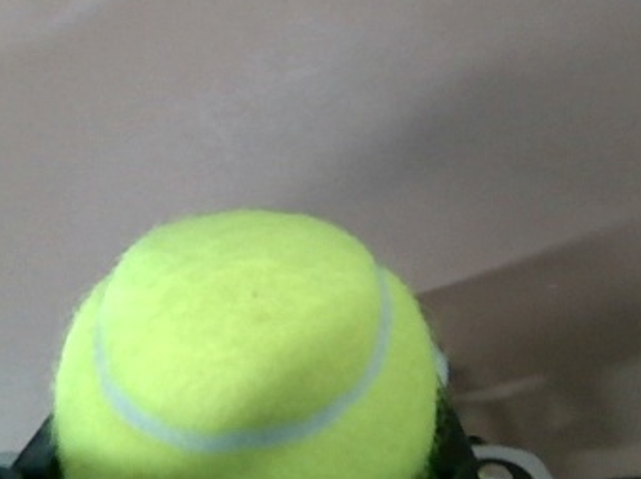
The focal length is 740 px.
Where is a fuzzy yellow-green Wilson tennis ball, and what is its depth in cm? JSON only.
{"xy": [246, 388], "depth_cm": 11.1}
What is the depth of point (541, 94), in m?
0.411
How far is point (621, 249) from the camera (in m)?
0.418
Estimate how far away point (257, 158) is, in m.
0.518
